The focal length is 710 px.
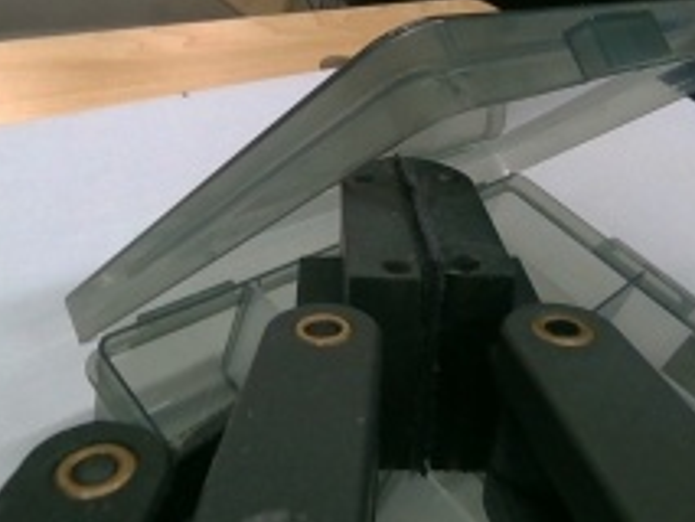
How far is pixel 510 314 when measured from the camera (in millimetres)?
74

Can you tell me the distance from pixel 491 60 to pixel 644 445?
0.182ft

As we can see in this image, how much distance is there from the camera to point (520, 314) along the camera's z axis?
0.07m

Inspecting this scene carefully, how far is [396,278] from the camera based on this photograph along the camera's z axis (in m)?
0.08

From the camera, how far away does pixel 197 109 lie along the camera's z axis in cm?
34.1

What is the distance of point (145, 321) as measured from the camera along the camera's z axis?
0.611ft

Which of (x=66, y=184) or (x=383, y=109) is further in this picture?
(x=66, y=184)

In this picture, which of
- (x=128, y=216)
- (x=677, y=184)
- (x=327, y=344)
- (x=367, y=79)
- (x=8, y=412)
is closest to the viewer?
(x=327, y=344)

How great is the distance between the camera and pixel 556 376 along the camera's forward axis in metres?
0.07

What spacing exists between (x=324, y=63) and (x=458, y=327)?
1.357 ft

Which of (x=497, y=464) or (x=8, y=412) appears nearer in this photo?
(x=497, y=464)

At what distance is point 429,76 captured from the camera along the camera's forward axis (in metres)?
0.09

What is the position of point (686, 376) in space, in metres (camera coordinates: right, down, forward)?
(0.122, 0.041, 0.261)

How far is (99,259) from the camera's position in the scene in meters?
0.25

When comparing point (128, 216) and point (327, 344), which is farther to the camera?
point (128, 216)

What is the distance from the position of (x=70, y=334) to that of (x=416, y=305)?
177 mm

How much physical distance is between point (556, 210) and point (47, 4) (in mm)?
1819

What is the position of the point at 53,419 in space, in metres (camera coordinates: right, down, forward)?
(-0.083, 0.045, 0.202)

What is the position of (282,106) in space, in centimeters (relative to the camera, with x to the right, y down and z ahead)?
(-3.5, -8.2, 36.8)

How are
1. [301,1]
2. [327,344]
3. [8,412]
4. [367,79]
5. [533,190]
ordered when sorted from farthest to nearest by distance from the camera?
[301,1]
[533,190]
[8,412]
[367,79]
[327,344]

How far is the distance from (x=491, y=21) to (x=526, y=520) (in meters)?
0.06

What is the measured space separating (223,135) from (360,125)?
0.25 metres

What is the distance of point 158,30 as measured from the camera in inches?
16.97
